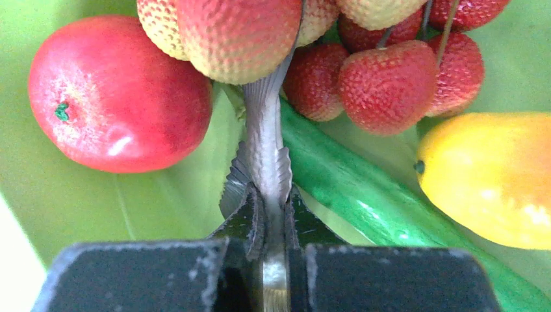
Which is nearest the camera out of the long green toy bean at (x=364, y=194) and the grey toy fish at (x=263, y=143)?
The grey toy fish.
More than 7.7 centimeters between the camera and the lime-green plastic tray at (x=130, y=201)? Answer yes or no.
Yes.
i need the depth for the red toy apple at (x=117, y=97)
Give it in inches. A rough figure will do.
4 inches.
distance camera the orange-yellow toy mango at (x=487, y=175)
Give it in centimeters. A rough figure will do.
11 centimeters.
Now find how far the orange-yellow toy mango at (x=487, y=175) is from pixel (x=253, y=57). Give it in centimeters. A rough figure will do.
10 centimeters.
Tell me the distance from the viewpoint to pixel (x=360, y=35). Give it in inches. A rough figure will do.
5 inches.
